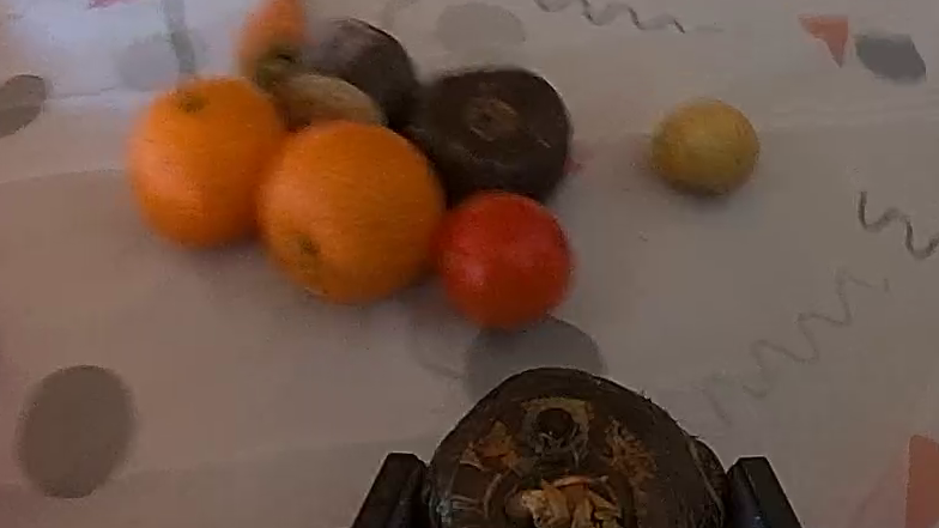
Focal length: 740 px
**Give me the width of the small yellow fruit seen at (x=702, y=144), please.
A. 3 cm
B. 19 cm
C. 10 cm
D. 5 cm**
A

**If I'm looking through this camera, how far away is the dark round fruit seen at (x=569, y=511)?
A. 10 cm
B. 16 cm**
A

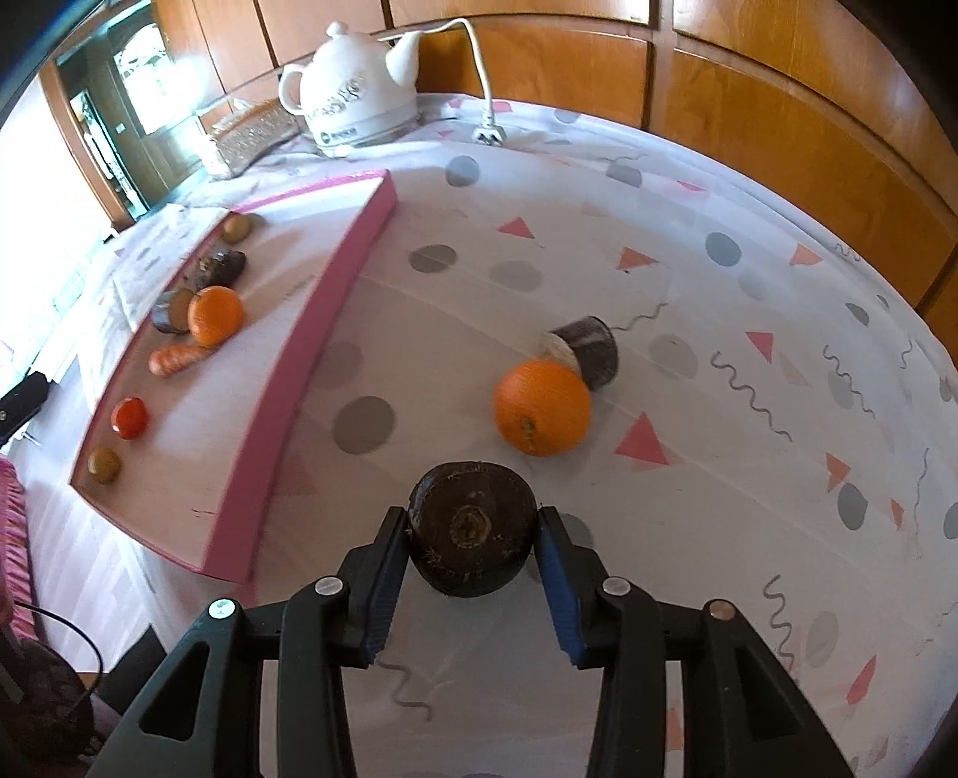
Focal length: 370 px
**Give me the width of the orange seen at (x=543, y=403), please.
A. 2 cm
B. 4 cm
C. 1 cm**
B

**If I'm looking through this camera, how far away is the orange seen at (x=543, y=403)?
A. 28 cm
B. 115 cm
C. 56 cm
D. 13 cm**
D

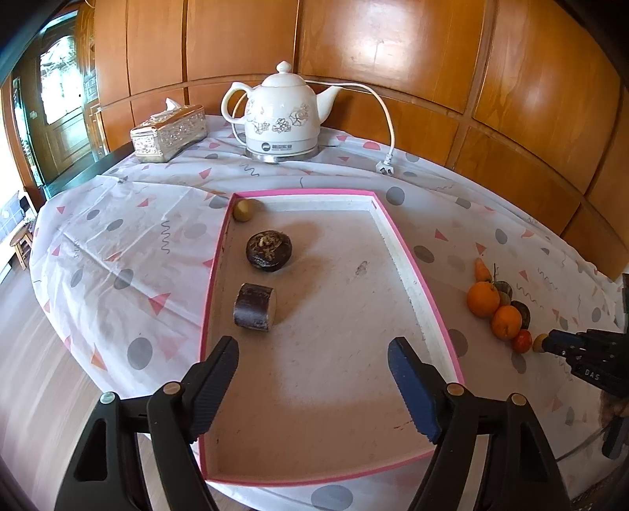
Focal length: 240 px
**If I'm looking through this camera, how far away is the silver tissue box?
A. 40 cm
B. 26 cm**
A

